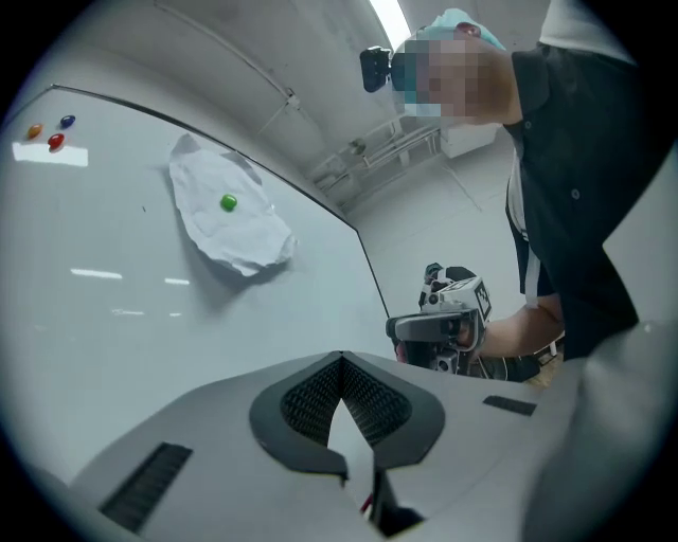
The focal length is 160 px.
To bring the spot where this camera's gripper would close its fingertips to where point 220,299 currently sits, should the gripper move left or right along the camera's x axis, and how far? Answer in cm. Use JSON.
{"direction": "left", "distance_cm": 16.8}

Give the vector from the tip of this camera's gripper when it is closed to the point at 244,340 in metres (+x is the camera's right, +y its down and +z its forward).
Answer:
(-0.138, 0.042, 0.081)

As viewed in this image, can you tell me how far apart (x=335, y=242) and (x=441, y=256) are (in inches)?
72.46

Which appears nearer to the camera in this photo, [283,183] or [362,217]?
[283,183]

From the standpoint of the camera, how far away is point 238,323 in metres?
0.195

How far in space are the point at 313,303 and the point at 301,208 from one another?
298 millimetres

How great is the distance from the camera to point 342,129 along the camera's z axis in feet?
4.753

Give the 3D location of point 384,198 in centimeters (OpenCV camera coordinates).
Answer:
(69.7, -113.4, 231.6)

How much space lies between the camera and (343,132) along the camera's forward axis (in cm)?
148.6

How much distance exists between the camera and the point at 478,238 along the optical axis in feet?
5.310

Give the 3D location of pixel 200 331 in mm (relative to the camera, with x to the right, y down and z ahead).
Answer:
(-165, 73, 149)

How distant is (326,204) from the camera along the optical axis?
2081 mm

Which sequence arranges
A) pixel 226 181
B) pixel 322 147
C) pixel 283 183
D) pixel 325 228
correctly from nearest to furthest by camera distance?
1. pixel 226 181
2. pixel 283 183
3. pixel 325 228
4. pixel 322 147

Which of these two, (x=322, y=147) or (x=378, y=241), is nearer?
(x=322, y=147)

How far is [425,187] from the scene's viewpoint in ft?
6.597

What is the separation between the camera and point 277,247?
0.302m

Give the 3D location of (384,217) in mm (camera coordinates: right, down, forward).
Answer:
(672, -807, 2287)

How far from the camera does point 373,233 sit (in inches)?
92.37

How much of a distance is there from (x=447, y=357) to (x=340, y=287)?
327 millimetres

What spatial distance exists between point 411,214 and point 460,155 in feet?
4.217

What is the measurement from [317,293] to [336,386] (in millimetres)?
276

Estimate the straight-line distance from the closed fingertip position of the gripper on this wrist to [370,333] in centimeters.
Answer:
42.4

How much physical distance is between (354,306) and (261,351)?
12.73 inches

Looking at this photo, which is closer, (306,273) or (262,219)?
(262,219)

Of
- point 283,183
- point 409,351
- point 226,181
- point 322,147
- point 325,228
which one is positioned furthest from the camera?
point 322,147

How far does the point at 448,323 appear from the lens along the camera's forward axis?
17.9 cm

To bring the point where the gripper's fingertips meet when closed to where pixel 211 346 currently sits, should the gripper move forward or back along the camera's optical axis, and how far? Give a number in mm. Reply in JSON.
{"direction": "forward", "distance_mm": 42}
